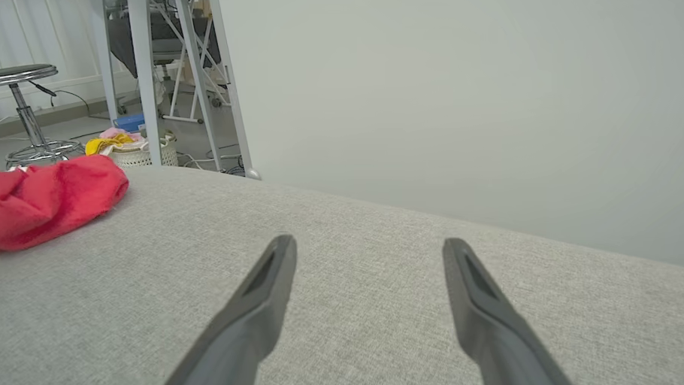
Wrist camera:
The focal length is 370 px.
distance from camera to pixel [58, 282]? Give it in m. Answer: 0.268 meters
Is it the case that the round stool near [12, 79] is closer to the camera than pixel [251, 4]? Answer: no
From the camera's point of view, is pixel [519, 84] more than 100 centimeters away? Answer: no
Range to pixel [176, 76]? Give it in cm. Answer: 262.1 centimeters
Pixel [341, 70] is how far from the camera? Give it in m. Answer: 0.596 meters
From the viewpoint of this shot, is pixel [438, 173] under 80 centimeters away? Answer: yes
